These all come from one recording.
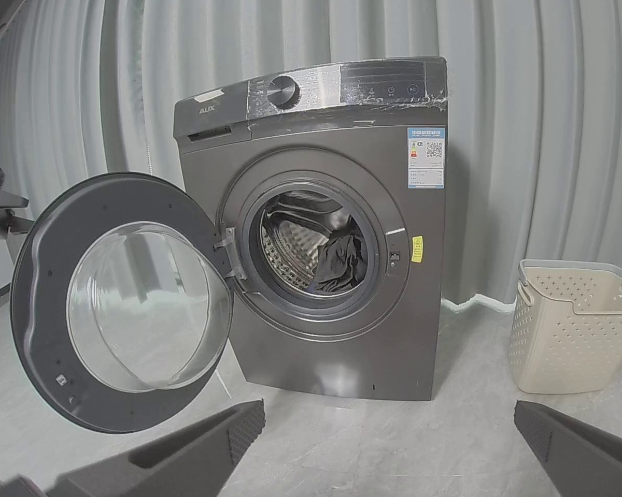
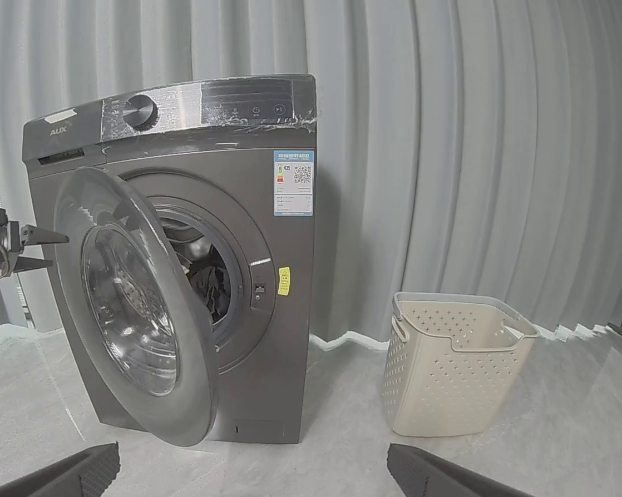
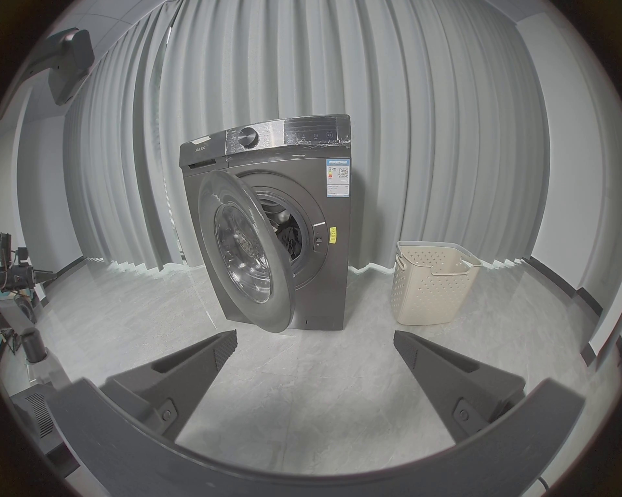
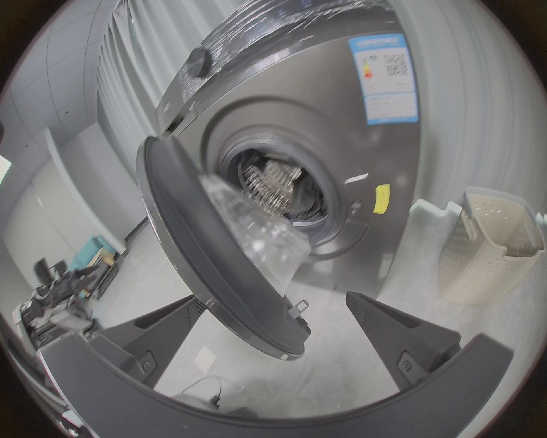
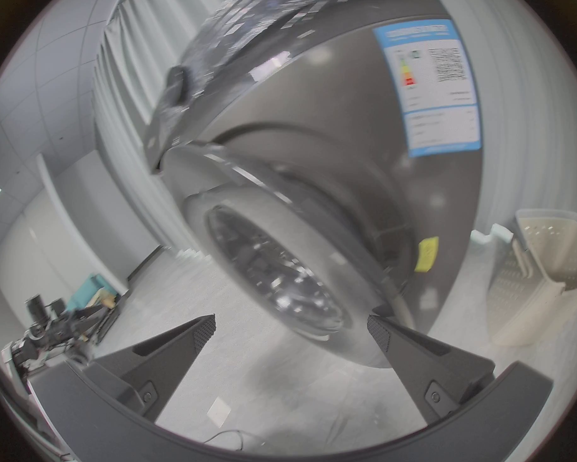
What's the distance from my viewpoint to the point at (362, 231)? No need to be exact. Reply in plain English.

I'd say 20 cm.

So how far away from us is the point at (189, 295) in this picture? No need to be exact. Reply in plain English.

124 cm or so.

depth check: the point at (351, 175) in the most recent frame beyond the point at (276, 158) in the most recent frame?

nope

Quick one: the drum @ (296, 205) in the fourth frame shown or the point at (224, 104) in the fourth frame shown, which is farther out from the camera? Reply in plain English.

The drum @ (296, 205) in the fourth frame shown sits farther back.

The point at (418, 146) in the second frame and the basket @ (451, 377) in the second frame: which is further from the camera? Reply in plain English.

The point at (418, 146) in the second frame is the farther one.

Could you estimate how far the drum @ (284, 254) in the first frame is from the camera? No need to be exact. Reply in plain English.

That's 95 cm.

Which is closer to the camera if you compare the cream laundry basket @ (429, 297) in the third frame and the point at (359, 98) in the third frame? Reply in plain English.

The closer one is the cream laundry basket @ (429, 297) in the third frame.

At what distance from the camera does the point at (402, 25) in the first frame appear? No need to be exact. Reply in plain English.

The depth is 77 cm.

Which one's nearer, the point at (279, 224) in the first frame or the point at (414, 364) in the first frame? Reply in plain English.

The point at (414, 364) in the first frame is closer.

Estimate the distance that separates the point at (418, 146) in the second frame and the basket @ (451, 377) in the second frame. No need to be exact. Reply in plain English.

80 cm

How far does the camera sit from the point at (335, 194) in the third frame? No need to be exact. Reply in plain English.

The camera is 48 cm from the point at (335, 194) in the third frame.

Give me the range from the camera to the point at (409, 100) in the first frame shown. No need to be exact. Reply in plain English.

Maybe 41 cm.

